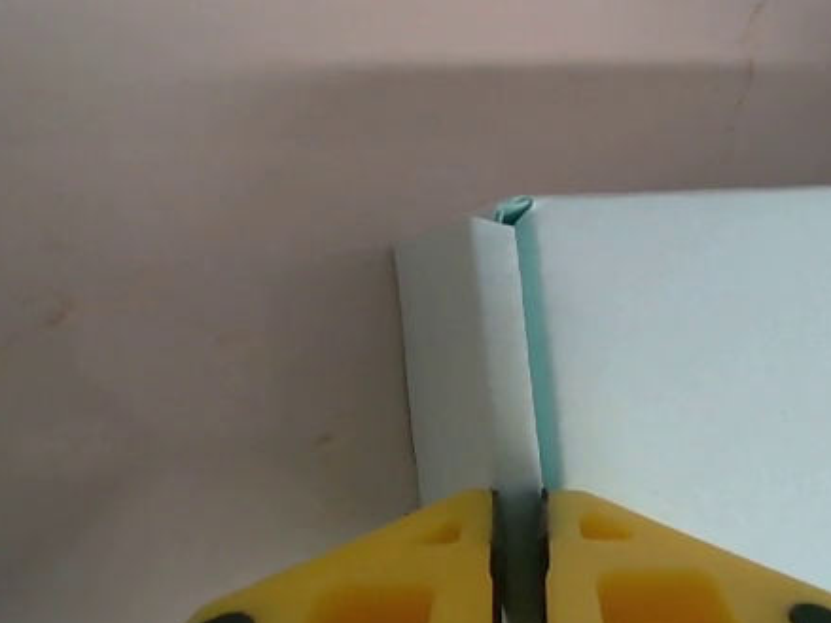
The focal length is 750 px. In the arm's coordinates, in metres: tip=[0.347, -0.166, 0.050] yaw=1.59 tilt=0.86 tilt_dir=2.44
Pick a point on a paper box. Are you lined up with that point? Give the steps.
Paper box: at (792, 351)
Going straight down, the gripper lands at: (386, 495)
Offset right in the image ≈ 0.049 m
Offset up in the image ≈ 0.022 m
Image right, in the arm's axes = (cos(yaw), sin(yaw)) = (cos(1.59), sin(1.59)) = (-0.019, 1.000)
Image up, in the arm's axes = (-sin(yaw), cos(yaw)) = (-1.000, -0.019)
Move = offset right × image right + offset up × image up = 0.049 × (-0.019, 1.000) + 0.022 × (-1.000, -0.019) = (-0.023, 0.049) m
Target = tip + move = (0.347, -0.166) + (-0.023, 0.049) = (0.324, -0.117) m
Distance to move = √((-0.023)² + 0.049²) = 0.054 m
Lined up (within 0.02 m)? 0.054 ≥ 0.02, so no
